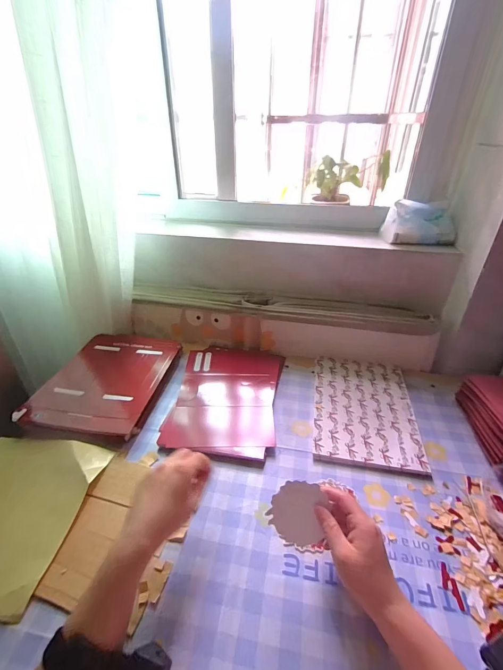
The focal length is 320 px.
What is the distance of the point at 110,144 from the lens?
24.23 inches

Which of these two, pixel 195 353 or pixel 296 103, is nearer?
pixel 195 353

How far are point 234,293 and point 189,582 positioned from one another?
0.54 m

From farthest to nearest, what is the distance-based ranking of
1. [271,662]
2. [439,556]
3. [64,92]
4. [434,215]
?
[434,215] > [64,92] > [439,556] > [271,662]

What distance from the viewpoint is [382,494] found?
1.491ft

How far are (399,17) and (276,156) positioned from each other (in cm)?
44.8

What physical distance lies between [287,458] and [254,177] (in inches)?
34.89

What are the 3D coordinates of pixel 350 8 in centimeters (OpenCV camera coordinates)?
(25.1, -82.9, 81.6)

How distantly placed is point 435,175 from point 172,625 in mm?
918

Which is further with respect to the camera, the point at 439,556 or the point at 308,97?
the point at 308,97

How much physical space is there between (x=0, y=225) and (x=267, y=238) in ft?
1.86

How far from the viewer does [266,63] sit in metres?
0.89

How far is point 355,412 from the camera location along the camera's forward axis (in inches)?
22.69

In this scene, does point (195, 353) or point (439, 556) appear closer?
point (439, 556)

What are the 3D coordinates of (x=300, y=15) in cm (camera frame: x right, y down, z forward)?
(12.4, -81.9, 82.4)

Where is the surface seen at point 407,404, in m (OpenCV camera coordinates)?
(0.287, 0.128, 0.592)

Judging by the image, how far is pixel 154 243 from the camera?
2.614 ft

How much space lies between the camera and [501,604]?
348 mm

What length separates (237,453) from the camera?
0.51 meters

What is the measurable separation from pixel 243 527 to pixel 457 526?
0.28 m

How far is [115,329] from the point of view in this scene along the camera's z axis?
76.5 cm

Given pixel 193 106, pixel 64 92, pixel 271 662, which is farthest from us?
pixel 193 106

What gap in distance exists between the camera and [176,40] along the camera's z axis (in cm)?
71.4
